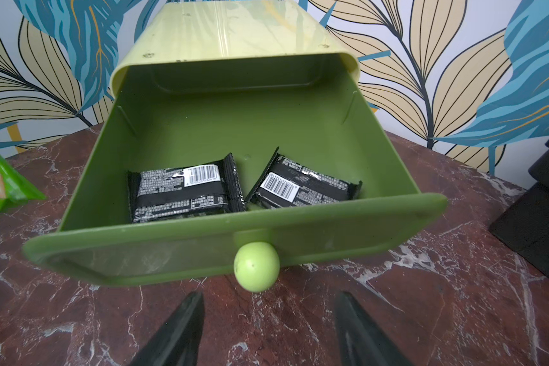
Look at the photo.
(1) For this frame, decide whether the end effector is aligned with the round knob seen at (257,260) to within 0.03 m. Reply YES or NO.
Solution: YES
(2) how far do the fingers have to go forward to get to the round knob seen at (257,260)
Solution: 1.3 cm forward.
